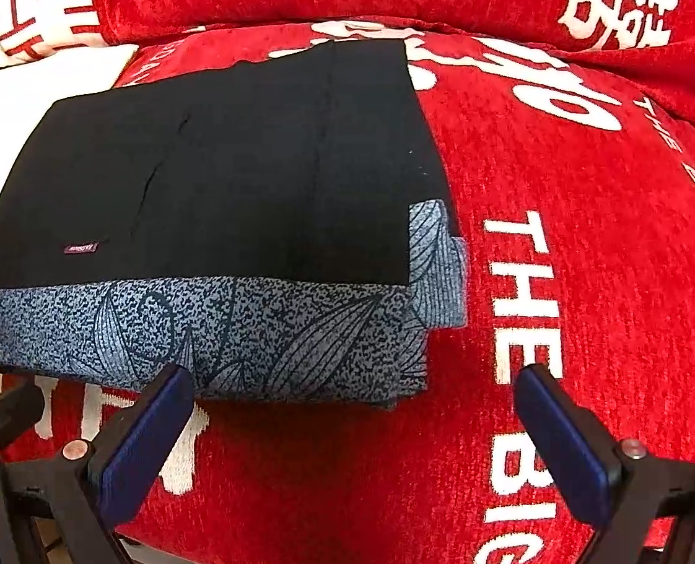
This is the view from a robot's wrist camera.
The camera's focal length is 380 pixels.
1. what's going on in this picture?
a folded dark cloth item with a patterned grey edge is lying on red fabric with white lettering, with the two gripper fingers in the foreground.
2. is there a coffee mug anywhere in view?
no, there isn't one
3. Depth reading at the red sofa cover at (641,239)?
Approximately 22.2 centimeters
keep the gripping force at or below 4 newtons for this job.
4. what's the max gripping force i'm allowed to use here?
the gripping force limit is 4 newtons.
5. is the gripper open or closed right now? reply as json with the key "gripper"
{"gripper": "open"}
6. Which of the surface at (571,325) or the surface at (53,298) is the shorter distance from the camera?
The surface at (53,298)
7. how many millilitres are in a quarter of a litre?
250 millilitres
